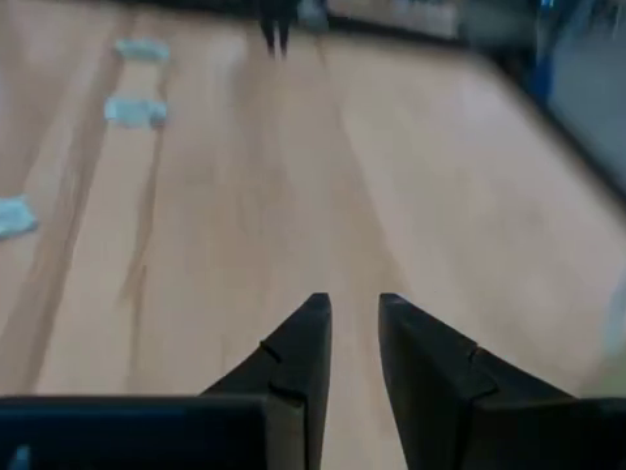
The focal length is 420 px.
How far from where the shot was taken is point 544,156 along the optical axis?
0.52 meters

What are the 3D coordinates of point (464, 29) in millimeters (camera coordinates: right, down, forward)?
(261, -353, 726)

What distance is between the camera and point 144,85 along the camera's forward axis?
43.1cm

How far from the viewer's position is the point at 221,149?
38.8 centimetres

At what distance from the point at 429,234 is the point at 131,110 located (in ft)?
0.98

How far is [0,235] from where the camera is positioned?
27.5 cm

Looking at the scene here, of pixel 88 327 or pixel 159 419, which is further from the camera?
pixel 88 327

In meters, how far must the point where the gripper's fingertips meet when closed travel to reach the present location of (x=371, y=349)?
0.18

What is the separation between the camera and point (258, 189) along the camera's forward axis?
36.2 cm

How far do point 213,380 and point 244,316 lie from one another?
0.154ft

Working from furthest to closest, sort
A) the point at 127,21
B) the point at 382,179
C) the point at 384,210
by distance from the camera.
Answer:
the point at 127,21, the point at 382,179, the point at 384,210

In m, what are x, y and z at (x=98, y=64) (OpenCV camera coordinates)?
(-0.223, -0.177, 0.438)

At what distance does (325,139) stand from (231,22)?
26.9 centimetres

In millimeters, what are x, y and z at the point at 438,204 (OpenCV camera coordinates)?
(120, -29, 405)

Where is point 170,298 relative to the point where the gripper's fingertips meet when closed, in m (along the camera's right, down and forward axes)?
(-0.102, 0.022, 0.163)

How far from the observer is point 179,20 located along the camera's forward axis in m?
0.55

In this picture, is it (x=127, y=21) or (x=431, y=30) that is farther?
(x=431, y=30)

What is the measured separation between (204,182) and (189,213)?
3.9cm

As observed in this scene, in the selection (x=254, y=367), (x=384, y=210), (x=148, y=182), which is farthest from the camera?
(x=384, y=210)

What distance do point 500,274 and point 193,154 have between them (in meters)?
0.28

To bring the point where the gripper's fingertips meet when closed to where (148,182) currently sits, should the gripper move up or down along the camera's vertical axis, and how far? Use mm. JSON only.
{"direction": "up", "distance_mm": 61}

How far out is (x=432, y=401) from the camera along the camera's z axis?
71 mm

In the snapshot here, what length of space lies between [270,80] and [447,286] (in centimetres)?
31.6

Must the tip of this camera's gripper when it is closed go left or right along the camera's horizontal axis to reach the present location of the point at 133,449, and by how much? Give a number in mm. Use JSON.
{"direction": "left", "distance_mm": 26}

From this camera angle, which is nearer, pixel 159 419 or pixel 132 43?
pixel 159 419

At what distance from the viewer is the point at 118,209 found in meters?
0.31

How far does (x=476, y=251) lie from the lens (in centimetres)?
37.2
